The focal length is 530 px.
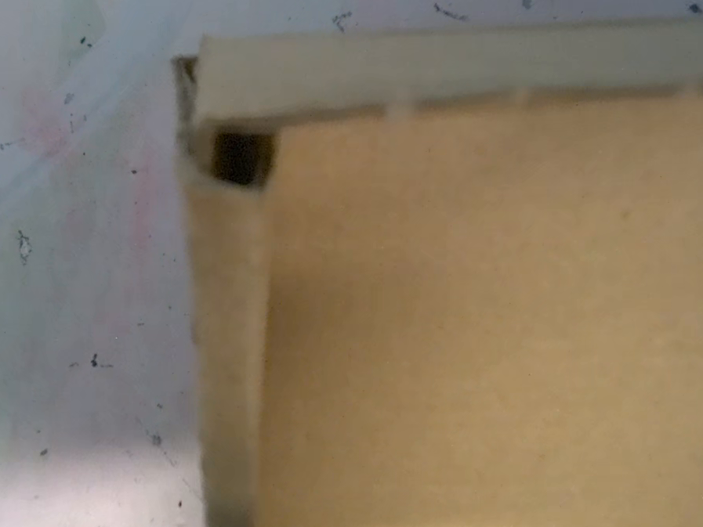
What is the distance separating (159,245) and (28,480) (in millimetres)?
71

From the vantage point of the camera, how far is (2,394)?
130mm

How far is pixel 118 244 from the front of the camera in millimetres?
140

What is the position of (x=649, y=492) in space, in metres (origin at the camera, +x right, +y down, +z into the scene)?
(0.067, 0.051, 0.145)

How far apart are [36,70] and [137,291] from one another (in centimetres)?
6.8

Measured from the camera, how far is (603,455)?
13.8cm

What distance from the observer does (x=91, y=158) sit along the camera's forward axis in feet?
0.460

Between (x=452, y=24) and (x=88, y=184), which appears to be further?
(x=452, y=24)

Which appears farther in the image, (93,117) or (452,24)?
(452,24)

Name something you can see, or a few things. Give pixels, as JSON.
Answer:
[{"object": "paper box", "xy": [633, 331]}]

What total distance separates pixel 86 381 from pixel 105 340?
0.039 feet

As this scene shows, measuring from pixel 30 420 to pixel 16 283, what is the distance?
1.43 inches

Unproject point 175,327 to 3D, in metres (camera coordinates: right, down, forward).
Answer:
(-0.051, 0.017, 0.142)

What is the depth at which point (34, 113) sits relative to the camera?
5.40 inches

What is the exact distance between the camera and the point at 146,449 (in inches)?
5.43

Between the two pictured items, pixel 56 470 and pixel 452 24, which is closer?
pixel 56 470

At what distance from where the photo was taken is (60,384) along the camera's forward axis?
13.4cm

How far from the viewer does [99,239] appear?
0.456ft
